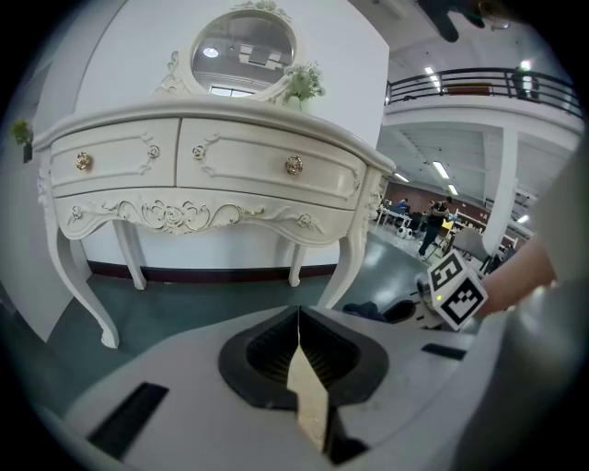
Prompt: Who is nearer to the camera, pixel column 401, row 232 or pixel column 249, row 232?
Response: pixel column 249, row 232

Prompt: depth of pixel column 300, row 246
Response: 743 millimetres

Prompt: In terms of depth, which comes first from the camera: pixel column 329, row 181 or pixel column 260, row 158?
Response: pixel column 260, row 158

Prompt: how far away is pixel column 401, row 232 from pixel column 329, row 278
Response: 4505 millimetres

